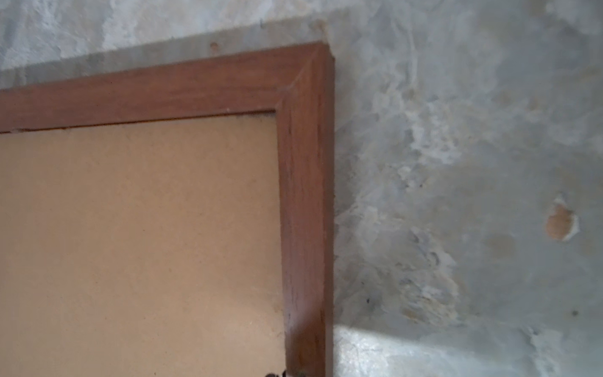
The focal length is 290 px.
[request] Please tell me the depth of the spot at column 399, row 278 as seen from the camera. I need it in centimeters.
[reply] About 10.0 cm.
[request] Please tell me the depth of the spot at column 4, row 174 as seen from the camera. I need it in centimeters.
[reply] About 13.6 cm.
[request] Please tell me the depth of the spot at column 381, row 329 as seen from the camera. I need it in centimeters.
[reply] About 10.3 cm.
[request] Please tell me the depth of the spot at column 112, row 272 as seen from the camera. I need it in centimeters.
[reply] About 12.3 cm.
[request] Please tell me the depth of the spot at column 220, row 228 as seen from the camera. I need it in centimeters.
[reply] About 10.7 cm.
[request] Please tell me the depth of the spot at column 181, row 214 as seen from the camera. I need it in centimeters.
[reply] About 11.0 cm.
